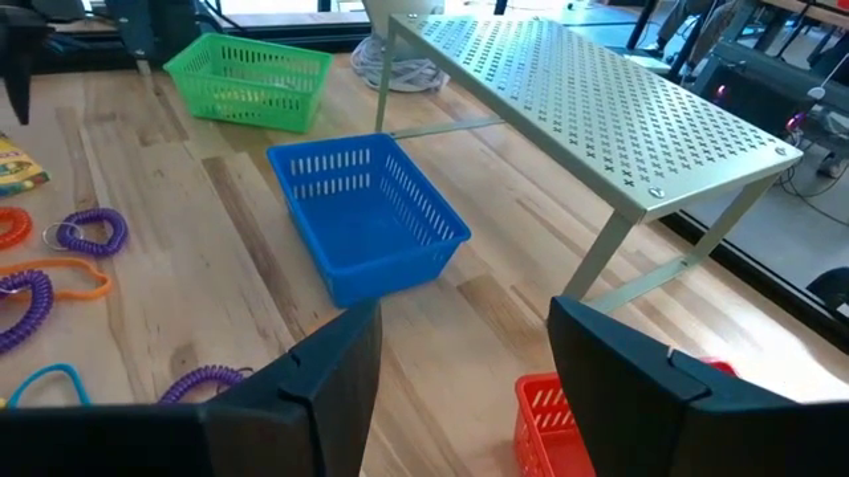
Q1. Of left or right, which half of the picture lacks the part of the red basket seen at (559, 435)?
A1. Left

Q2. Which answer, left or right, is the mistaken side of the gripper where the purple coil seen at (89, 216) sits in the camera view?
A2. Right

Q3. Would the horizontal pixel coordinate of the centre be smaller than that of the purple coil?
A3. No

